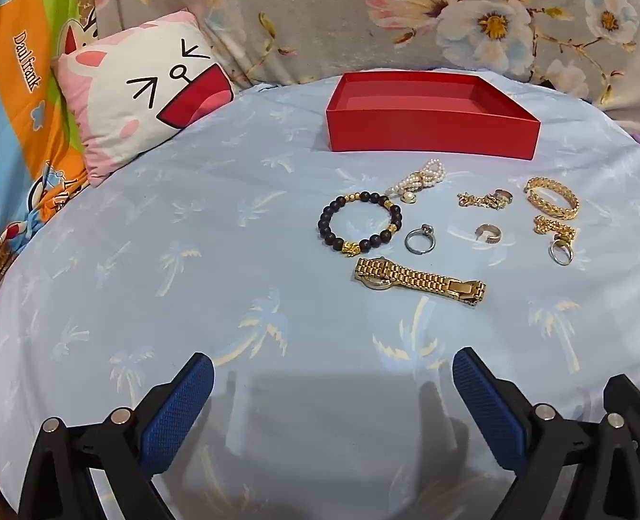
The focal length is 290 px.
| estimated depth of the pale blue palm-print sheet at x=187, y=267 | 20.4 cm |
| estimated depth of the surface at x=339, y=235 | 20.4 cm |
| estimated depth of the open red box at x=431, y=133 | 27.1 cm |
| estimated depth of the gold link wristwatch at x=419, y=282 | 16.1 cm |
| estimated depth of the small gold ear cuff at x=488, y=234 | 18.4 cm |
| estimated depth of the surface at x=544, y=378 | 10.6 cm |
